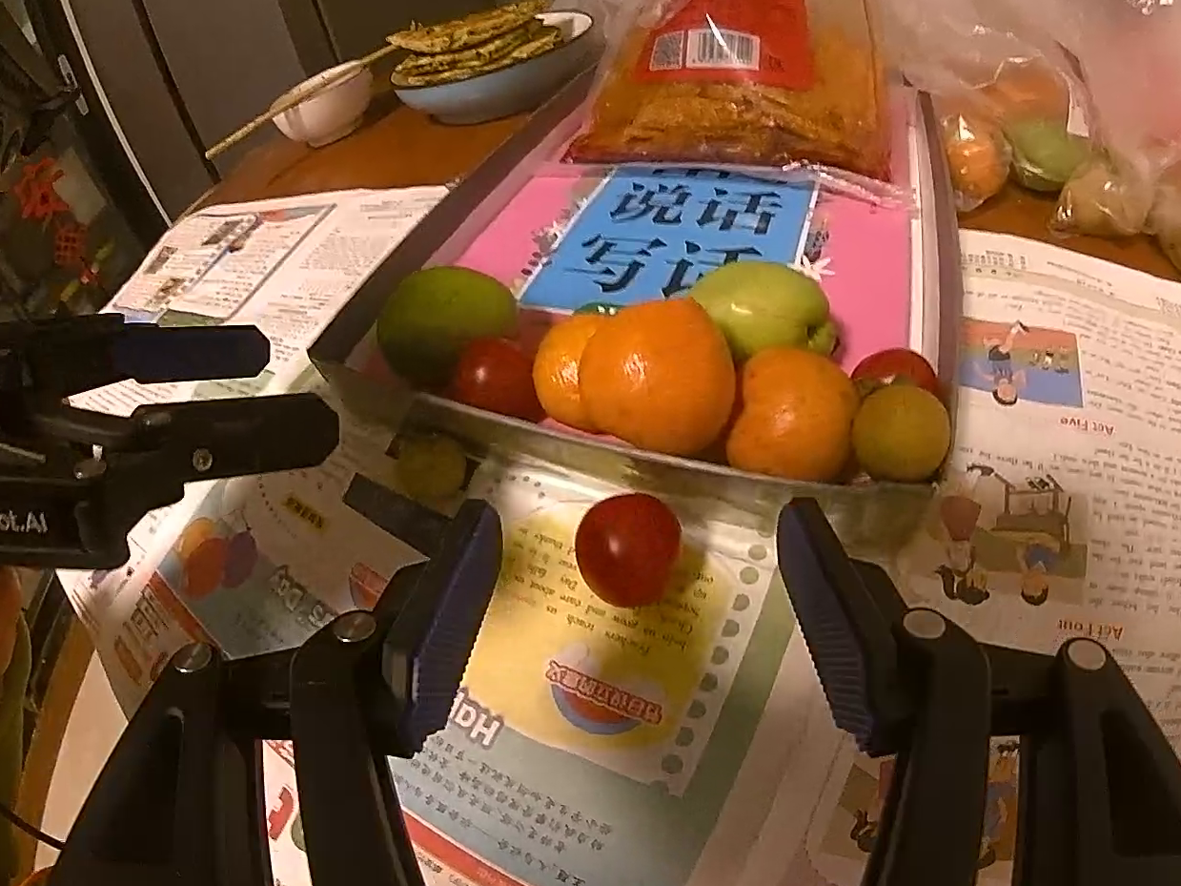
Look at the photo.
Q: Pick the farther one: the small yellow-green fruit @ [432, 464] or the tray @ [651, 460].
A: The small yellow-green fruit.
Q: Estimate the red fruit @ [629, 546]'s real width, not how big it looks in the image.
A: 2.9 centimetres.
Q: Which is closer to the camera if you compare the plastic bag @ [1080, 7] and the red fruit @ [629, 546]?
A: The red fruit.
